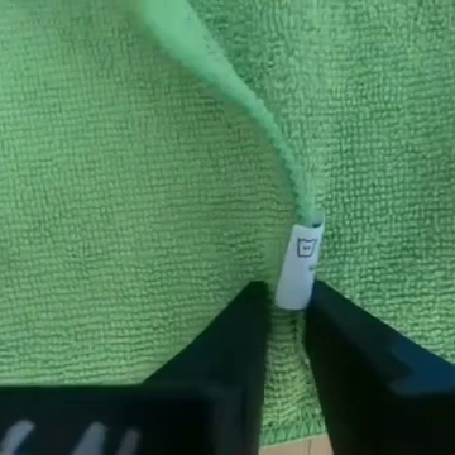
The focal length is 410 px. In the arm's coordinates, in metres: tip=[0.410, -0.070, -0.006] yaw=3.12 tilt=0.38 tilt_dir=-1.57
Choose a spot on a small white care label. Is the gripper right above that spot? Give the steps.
Small white care label: pixel (303, 263)
Going straight down, the gripper lands at: (285, 298)
Gap right in the picture ≈ 0.003 m
Gap up in the picture ≈ 0.010 m
Picture right, in the arm's axes = (cos(yaw), sin(yaw)) = (cos(3.12), sin(3.12)) = (-1.000, 0.022)
Picture up, in the arm's axes = (-sin(yaw), cos(yaw)) = (-0.022, -1.000)
Move = gap right × picture right + gap up × picture up = 0.003 × (-1.000, 0.022) + 0.010 × (-0.022, -1.000) = (-0.003, -0.010) m
Target = tip + move = (0.410, -0.070) + (-0.003, -0.010) = (0.407, -0.080) m
Distance to move = √((-0.003)² + (-0.010)²) = 0.010 m
Lined up (within 0.02 m)? 0.010 < 0.02, so yes
